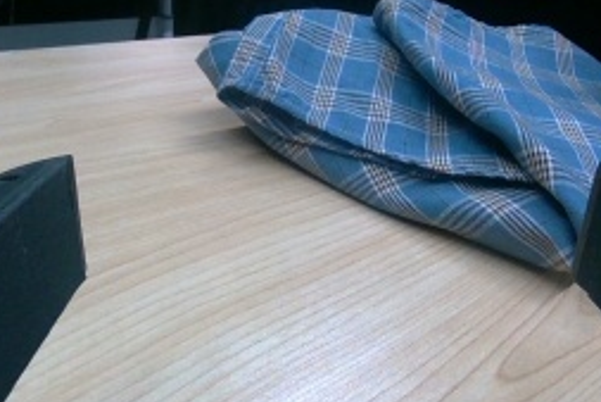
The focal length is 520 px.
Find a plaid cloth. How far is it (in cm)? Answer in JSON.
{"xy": [326, 77], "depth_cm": 30.2}
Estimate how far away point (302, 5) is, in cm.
126.1
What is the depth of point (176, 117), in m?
0.359
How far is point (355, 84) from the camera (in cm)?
29.9
